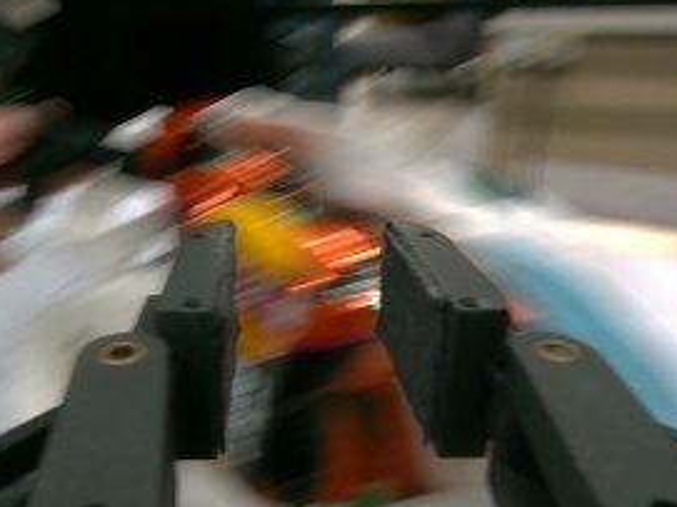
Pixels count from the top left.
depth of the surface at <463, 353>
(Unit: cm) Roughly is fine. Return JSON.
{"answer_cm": 8}

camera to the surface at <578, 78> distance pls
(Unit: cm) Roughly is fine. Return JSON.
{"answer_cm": 144}

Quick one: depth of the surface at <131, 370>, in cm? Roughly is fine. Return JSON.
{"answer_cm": 6}

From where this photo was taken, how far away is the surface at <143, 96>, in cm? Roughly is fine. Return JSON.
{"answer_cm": 156}

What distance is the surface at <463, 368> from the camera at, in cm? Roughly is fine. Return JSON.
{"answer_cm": 8}

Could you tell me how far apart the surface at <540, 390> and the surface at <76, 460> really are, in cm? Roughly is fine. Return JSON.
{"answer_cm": 5}

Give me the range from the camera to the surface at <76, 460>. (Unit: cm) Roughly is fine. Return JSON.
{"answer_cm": 5}

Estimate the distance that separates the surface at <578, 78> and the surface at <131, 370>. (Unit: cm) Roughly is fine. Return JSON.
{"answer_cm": 159}

